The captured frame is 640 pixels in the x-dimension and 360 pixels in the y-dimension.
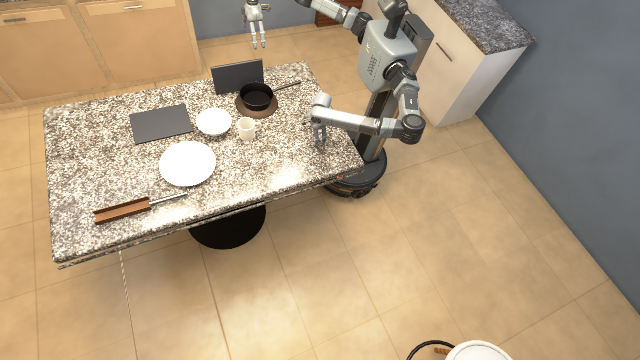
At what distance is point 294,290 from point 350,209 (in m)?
0.783

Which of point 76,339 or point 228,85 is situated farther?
point 76,339

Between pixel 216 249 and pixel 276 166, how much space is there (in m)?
1.047

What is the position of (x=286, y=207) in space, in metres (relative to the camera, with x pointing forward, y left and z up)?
(2.625, 0.266, -0.218)

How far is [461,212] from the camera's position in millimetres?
2828

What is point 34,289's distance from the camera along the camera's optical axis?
2094 millimetres

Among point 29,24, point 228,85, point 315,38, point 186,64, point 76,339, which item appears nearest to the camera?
point 228,85

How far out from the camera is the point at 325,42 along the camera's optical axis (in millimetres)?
3728

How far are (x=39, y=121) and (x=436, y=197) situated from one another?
3.377 m

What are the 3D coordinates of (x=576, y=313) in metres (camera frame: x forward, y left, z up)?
(2.510, -1.948, -1.014)

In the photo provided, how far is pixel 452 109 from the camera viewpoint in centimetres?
307.4

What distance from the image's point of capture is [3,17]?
2182 mm

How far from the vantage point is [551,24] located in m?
2.556

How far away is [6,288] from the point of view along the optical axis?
2.075 meters

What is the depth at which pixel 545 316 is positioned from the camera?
246.4cm

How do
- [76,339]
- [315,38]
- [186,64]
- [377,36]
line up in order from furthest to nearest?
[315,38]
[186,64]
[76,339]
[377,36]

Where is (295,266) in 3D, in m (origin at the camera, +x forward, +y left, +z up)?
(2.396, 0.178, -0.627)

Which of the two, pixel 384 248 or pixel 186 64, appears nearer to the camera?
pixel 384 248

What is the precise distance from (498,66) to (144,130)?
270.1 cm

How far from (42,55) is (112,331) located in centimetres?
207.7

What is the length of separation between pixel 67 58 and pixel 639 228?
14.711ft

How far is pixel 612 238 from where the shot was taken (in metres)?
2.595

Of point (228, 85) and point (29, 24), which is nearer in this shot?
point (228, 85)
